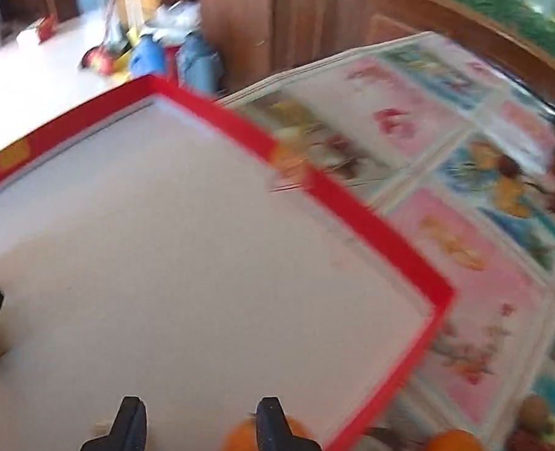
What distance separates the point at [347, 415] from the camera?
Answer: 15.7 centimeters
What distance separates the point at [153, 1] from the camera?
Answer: 167.6 centimeters
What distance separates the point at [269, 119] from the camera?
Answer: 29.4 centimeters
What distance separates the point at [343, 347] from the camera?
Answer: 17.9 centimeters
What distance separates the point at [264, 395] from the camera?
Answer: 15.7 centimeters
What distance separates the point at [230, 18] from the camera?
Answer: 140.2 centimeters
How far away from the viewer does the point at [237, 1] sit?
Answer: 132.2 centimeters
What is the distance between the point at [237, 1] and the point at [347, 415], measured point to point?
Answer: 153.0 centimeters
